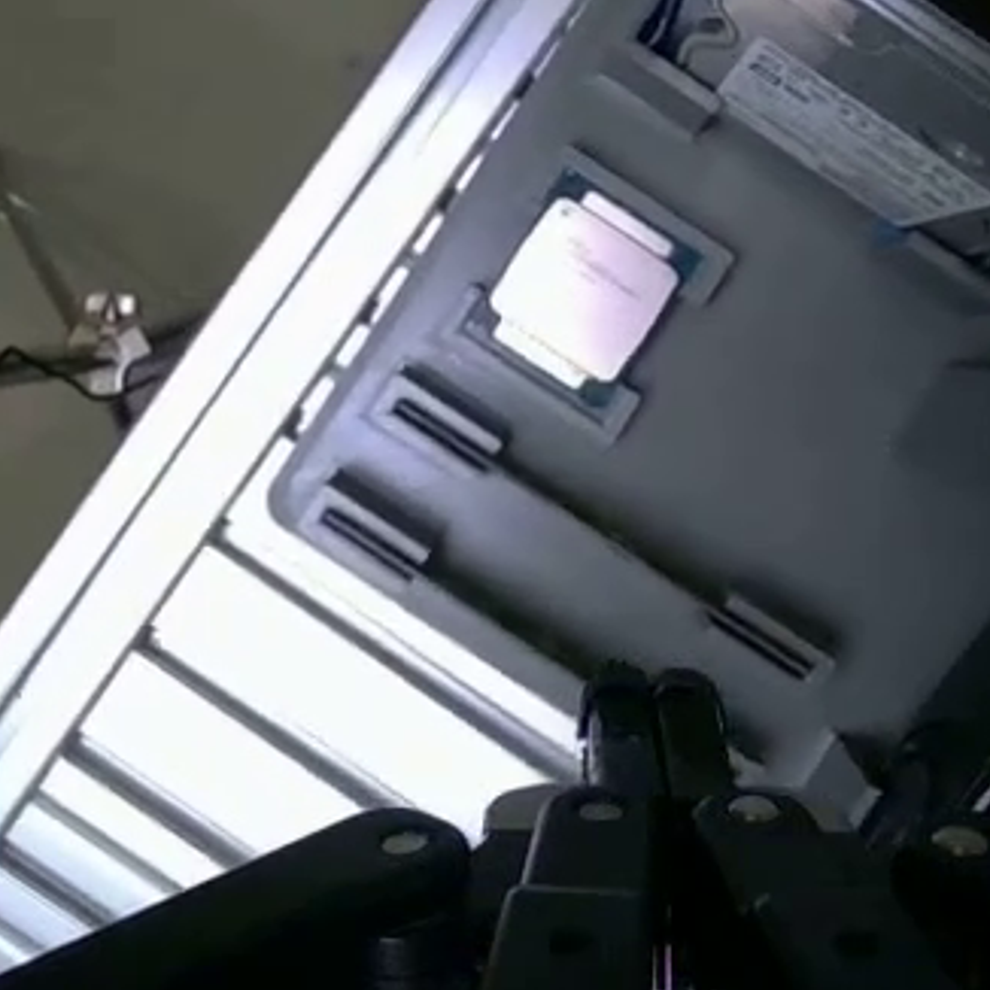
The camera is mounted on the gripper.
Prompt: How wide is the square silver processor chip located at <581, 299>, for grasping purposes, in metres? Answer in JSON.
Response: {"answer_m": 0.042}

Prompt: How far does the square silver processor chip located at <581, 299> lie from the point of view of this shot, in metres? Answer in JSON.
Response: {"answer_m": 0.328}

